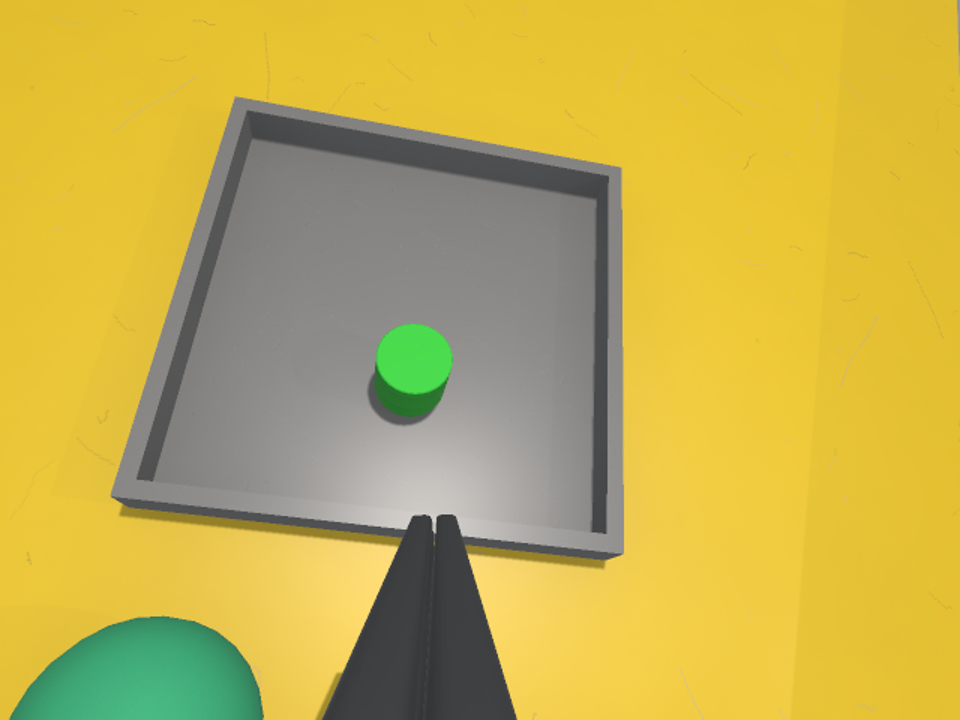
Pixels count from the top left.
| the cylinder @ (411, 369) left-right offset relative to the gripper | 1.6 centimetres left |
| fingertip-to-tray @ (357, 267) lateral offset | 4.4 centimetres left |
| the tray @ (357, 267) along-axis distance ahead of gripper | 18.8 centimetres |
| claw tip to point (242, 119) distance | 24.7 centimetres |
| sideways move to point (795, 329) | 16.5 centimetres right |
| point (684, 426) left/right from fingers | 10.0 centimetres right |
